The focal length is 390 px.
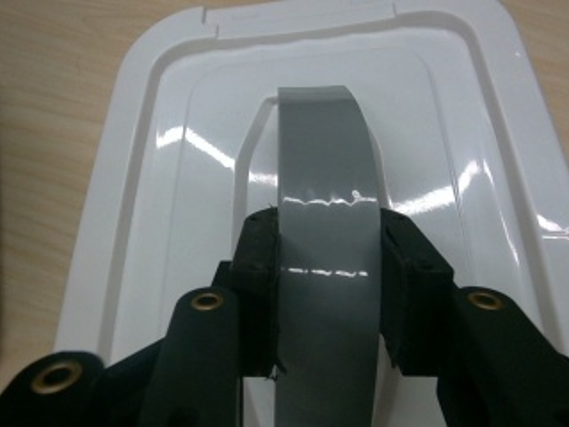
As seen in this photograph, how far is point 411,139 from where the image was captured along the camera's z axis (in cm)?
15.0

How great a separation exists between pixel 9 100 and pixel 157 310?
16.7cm

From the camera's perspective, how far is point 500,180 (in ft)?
0.435

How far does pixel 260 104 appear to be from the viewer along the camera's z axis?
16.8 cm

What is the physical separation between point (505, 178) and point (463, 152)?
0.059 feet

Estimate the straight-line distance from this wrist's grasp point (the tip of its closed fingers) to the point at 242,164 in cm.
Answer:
6.0

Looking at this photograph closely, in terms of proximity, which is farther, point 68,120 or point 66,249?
point 68,120

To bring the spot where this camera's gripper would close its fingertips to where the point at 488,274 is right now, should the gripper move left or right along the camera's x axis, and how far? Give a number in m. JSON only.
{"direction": "right", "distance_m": 0.052}

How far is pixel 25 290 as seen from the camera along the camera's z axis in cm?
17.1

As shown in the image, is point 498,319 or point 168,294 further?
point 168,294

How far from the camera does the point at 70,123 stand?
0.670 ft

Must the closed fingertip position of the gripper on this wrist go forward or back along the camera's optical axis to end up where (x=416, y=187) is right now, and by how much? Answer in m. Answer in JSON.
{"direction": "forward", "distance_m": 0.027}

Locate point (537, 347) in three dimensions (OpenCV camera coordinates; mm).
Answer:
(37, 20, 56)

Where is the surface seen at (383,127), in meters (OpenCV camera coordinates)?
(0.040, -0.035, 0.156)

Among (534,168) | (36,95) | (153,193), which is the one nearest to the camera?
(534,168)

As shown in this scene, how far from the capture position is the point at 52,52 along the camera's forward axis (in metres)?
0.226

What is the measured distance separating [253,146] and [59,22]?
0.557ft

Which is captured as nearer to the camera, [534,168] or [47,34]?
[534,168]

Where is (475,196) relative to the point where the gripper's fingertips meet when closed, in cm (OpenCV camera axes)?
(5.5, -1.2, 1.9)

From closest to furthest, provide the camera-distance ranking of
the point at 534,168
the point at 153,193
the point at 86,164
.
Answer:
the point at 534,168 → the point at 153,193 → the point at 86,164

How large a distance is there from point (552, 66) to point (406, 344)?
0.196m

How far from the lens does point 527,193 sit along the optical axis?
0.399 ft

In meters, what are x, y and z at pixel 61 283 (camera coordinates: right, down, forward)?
(-0.098, 0.031, 0.171)

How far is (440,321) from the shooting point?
7.2 cm

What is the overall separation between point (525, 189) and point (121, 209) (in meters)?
0.143

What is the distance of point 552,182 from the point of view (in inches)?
4.87
